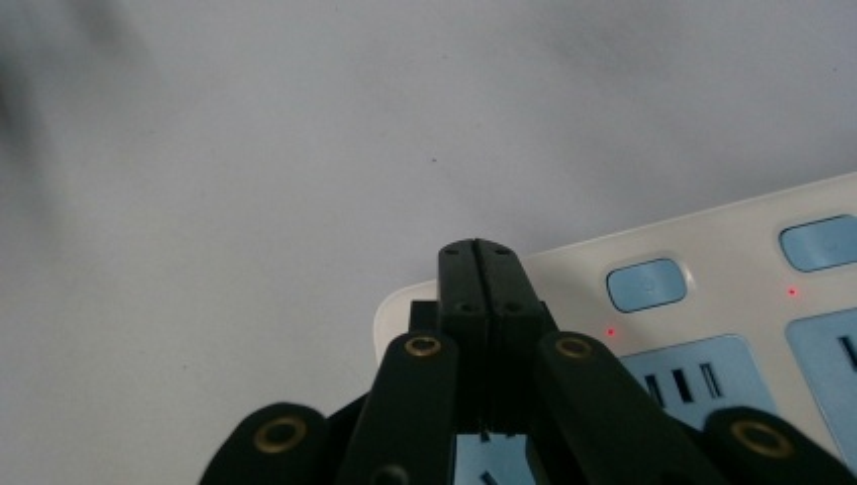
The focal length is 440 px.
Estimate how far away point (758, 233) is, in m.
0.109
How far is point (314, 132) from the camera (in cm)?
18.7
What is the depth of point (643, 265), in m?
0.113
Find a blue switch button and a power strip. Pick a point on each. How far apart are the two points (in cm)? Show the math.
Blue switch button: pixel (647, 285), depth ≈ 11.1 cm
Power strip: pixel (738, 271), depth ≈ 10.7 cm
Difference across the image ≈ 2.1 cm
Depth difference = 11.1 - 10.7 = 0.4 cm
Total distance = sqrt(difference across the image^2 + depth difference^2) = sqrt(2.1^2 + 0.4^2) = 2.1 cm
